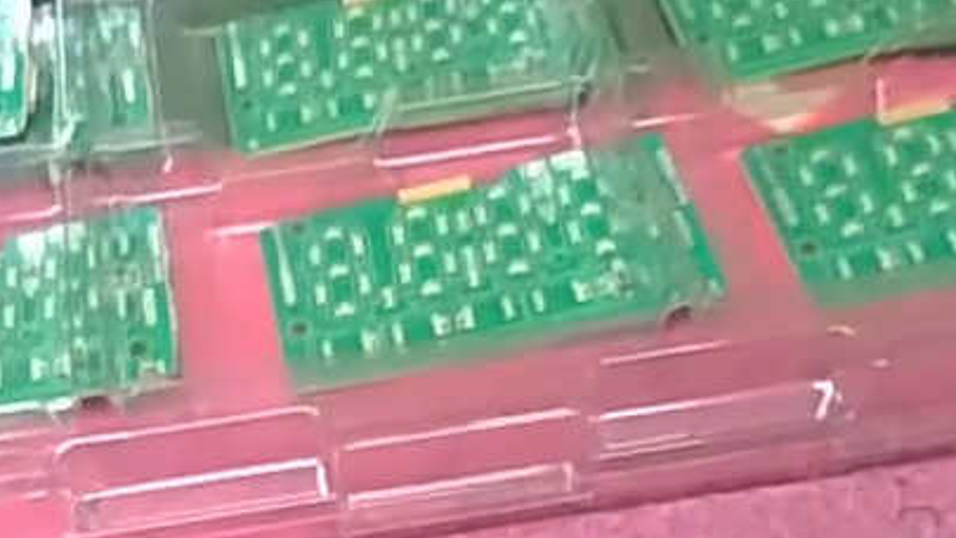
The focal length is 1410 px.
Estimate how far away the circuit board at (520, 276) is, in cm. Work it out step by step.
Endpoints: (273, 311), (699, 215)
Real span ≈ 9.6 cm
Span in the image = sqrt((699 - 273)^2 + (311 - 215)^2) = 437 px
Distance = focal length * real span / span in the image = 1410 * 9.6 / 437 = 31.0 cm
